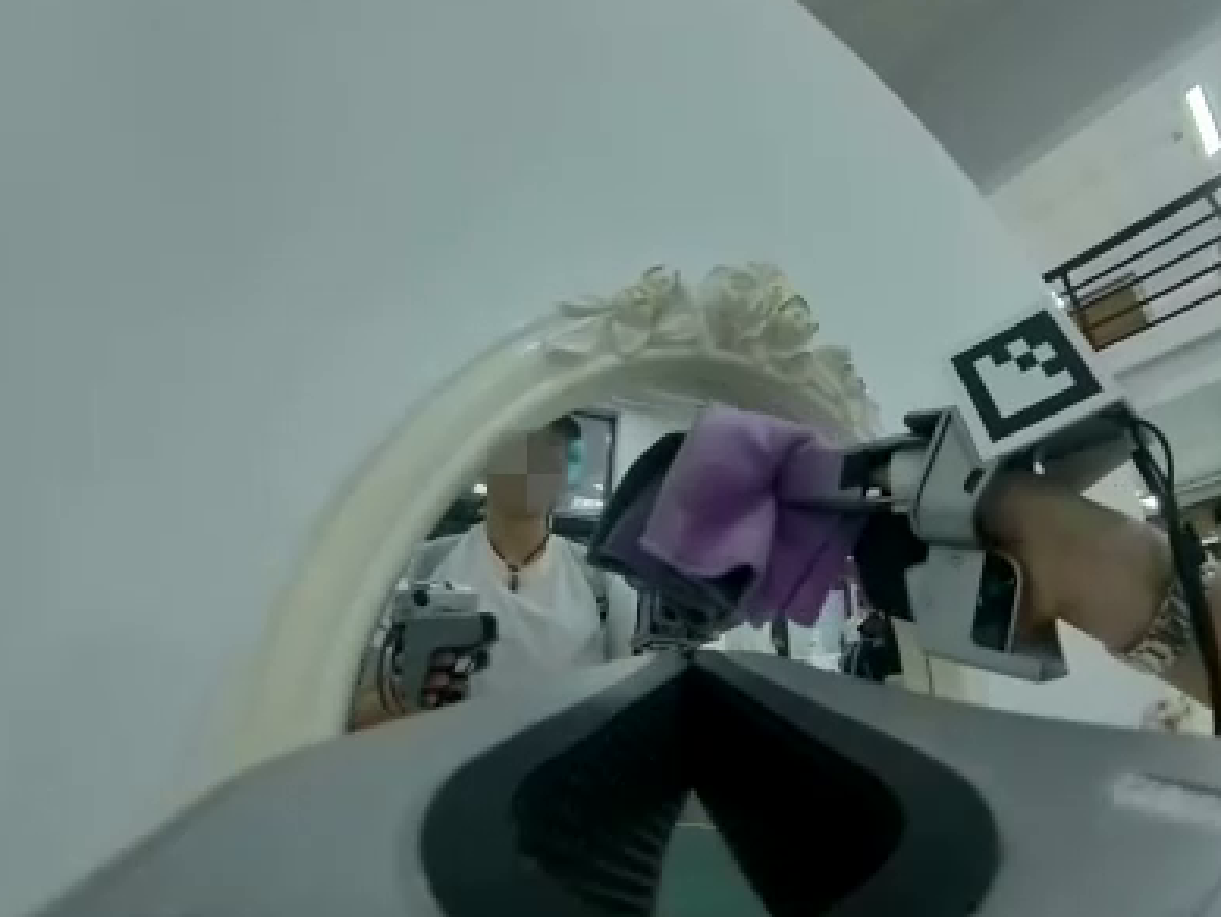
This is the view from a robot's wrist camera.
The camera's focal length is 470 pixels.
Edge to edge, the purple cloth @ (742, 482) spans 117 millimetres.
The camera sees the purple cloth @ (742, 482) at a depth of 292 millimetres.
